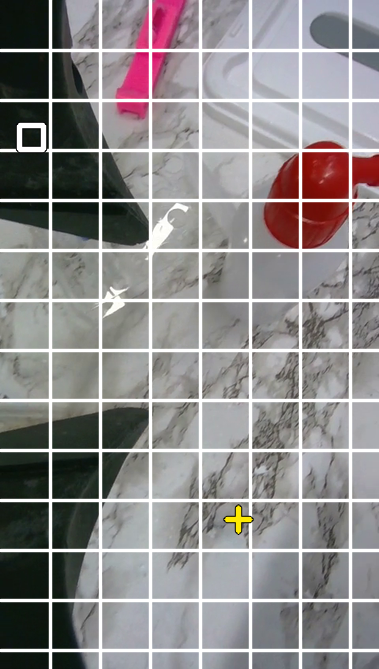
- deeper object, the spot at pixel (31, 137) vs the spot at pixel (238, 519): The spot at pixel (238, 519)
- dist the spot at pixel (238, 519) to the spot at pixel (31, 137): 0.25 m
